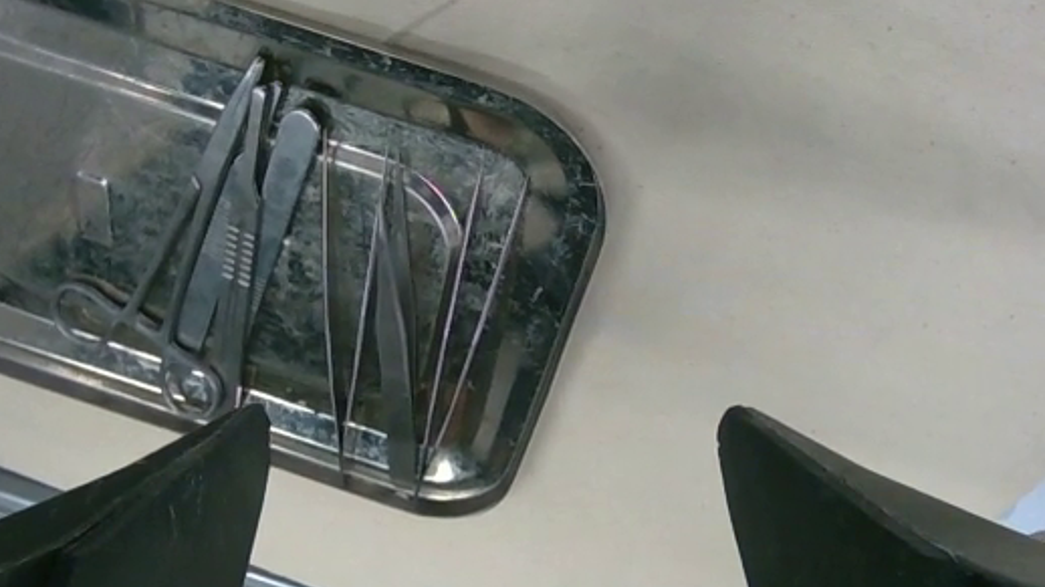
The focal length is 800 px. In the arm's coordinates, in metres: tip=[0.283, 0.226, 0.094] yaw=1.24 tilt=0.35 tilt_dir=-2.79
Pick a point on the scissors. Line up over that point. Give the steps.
Scissors: at (194, 390)
Going straight down, the gripper lands at: (563, 229)
Gap right in the picture ≈ -0.132 m
Gap up in the picture ≈ -0.081 m
Picture right, in the arm's axes = (cos(yaw), sin(yaw)) = (cos(1.24), sin(1.24)) = (0.325, 0.946)
Picture up, in the arm's axes = (-sin(yaw), cos(yaw)) = (-0.946, 0.325)
Move = gap right × picture right + gap up × picture up = -0.132 × (0.325, 0.946) + (-0.081) × (-0.946, 0.325) = (0.034, -0.151) m
Goal = tip + move = (0.283, 0.226) + (0.034, -0.151) = (0.317, 0.075) m
Length of the move = √(0.034² + (-0.151)²) = 0.155 m
Lined up before moving (within 0.02 m)? 0.155 ≥ 0.02, so no
